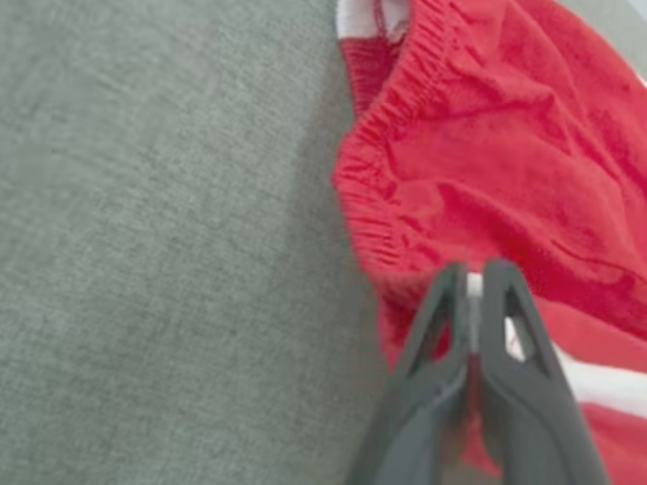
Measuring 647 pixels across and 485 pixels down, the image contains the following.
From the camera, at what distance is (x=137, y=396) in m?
0.162

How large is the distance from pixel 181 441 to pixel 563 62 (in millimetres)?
210

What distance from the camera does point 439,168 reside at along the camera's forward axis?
0.213 metres

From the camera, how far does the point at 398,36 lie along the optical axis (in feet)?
0.740

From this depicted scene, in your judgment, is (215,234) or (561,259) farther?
(561,259)

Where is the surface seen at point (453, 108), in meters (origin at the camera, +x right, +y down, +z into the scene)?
(0.046, -0.047, 0.217)

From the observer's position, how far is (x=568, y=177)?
0.229m

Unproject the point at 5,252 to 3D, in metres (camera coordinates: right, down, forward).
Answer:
(-0.068, 0.002, 0.155)

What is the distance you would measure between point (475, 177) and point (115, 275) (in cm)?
12.0

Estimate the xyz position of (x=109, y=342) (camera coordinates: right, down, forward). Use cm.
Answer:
(-4.9, 2.4, 16.2)

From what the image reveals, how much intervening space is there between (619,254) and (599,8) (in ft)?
0.755

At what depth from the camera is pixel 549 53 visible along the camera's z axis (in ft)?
0.823

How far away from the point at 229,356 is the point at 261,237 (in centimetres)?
3.4

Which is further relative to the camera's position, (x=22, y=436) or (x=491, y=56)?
(x=491, y=56)

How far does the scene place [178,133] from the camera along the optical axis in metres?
0.181

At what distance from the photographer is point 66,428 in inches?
6.05

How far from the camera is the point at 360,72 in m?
0.219

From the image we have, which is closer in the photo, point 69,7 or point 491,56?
point 69,7

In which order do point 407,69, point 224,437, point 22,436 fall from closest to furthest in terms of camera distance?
point 22,436
point 224,437
point 407,69

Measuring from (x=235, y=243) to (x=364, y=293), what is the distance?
0.145 ft

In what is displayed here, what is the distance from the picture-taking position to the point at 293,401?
0.182m

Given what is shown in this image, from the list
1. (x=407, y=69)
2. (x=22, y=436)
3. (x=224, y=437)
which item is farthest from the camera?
(x=407, y=69)

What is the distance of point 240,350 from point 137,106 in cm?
6.9
